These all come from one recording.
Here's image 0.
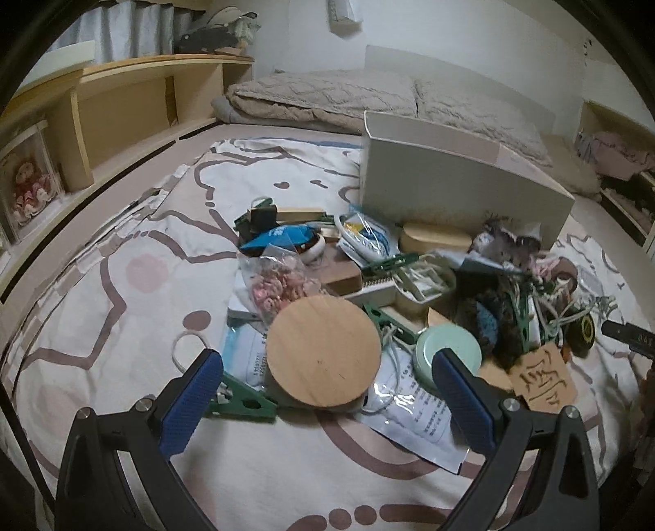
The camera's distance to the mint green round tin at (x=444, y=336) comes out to sixteen centimetres.
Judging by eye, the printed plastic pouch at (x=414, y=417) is thirteen centimetres from the camera.
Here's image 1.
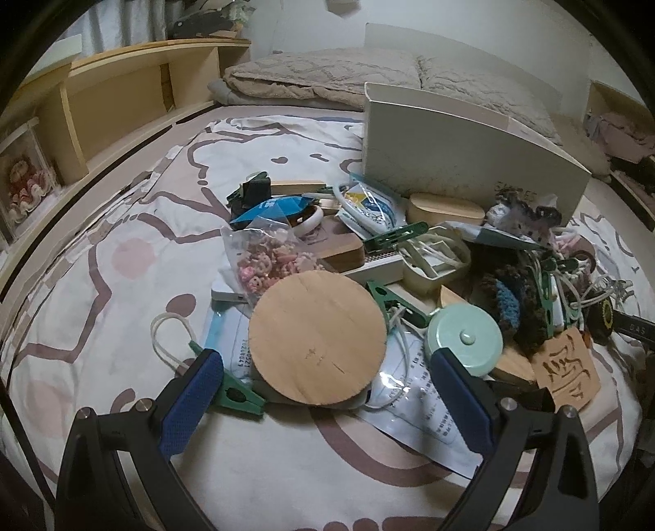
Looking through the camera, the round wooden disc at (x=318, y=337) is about eleven centimetres away.
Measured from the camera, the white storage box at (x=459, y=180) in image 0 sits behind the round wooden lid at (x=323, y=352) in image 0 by nine centimetres.
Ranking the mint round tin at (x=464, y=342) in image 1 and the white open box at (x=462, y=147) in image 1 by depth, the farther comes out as the white open box.
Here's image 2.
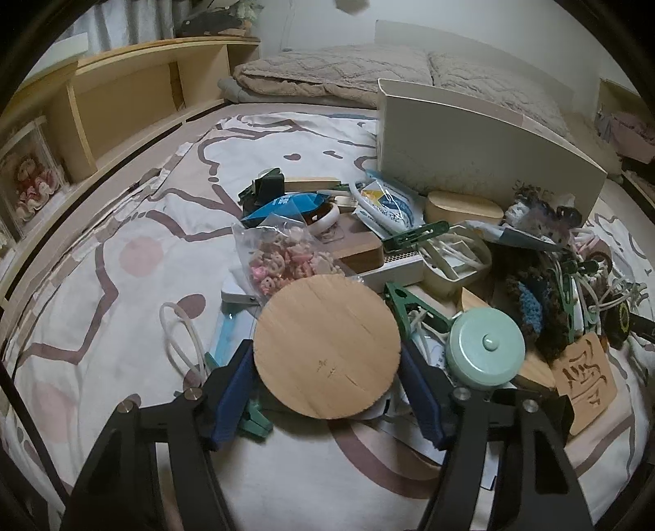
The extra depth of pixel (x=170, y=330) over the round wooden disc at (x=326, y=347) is three centimetres.
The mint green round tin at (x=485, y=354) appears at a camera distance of eleven centimetres.
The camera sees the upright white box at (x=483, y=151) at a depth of eighteen centimetres.
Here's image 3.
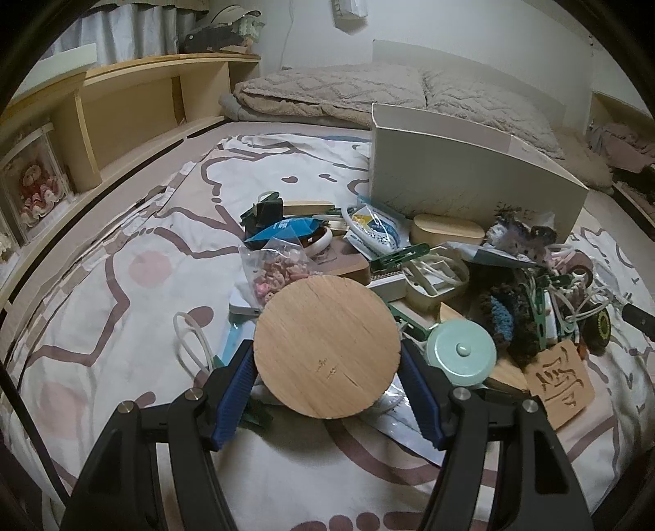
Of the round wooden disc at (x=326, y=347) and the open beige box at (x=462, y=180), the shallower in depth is the round wooden disc.
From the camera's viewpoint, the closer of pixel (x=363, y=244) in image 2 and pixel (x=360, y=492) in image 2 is pixel (x=360, y=492) in image 2.
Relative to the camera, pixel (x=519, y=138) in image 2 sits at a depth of sixteen centimetres.
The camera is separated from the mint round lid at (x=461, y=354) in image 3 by thirteen centimetres.
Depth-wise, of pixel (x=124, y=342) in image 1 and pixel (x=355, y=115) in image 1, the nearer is pixel (x=124, y=342) in image 1.
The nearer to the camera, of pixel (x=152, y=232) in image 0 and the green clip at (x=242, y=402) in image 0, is the green clip at (x=242, y=402) in image 0.
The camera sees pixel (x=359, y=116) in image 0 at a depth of seventy-three centimetres.
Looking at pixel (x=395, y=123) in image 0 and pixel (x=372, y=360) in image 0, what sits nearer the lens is pixel (x=372, y=360) in image 0.
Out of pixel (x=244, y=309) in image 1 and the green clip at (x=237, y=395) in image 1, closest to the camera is the green clip at (x=237, y=395) in image 1.
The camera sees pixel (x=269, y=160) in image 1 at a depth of thirty-three centimetres.
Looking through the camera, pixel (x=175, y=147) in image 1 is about thirty-one centimetres away.
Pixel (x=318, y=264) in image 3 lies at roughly nineteen centimetres from the camera.
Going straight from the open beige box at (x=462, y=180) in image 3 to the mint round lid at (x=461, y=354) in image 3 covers eighteen centimetres.
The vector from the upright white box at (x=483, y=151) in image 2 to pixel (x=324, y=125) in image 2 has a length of thirty-two centimetres.
